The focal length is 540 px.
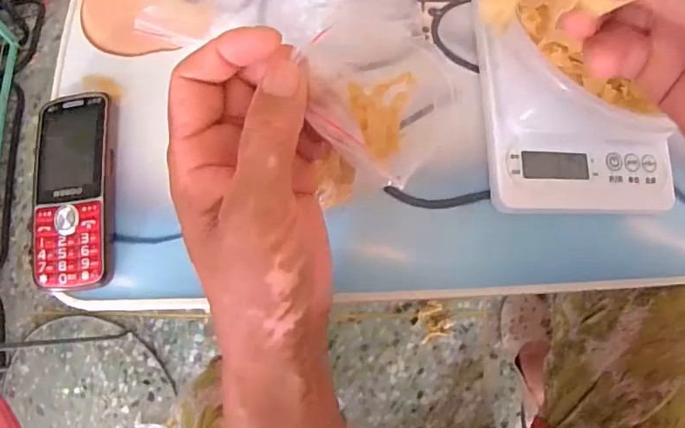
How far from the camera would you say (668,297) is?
350 mm

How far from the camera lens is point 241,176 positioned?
0.200m

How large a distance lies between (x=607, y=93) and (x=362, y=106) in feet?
0.442

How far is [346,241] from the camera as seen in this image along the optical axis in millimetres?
316

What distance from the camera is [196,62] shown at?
215 millimetres

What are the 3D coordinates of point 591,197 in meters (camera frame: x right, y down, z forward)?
(0.159, -0.013, 0.320)

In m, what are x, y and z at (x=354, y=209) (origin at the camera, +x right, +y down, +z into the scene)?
(0.007, -0.003, 0.318)

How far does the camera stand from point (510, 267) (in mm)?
325

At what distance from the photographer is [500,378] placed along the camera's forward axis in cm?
82.6

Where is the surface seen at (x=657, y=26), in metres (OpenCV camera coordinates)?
(0.129, -0.082, 0.188)

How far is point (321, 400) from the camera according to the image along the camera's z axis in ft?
0.817

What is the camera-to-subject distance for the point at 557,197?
32.0 cm

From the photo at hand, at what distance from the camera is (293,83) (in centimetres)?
20.8
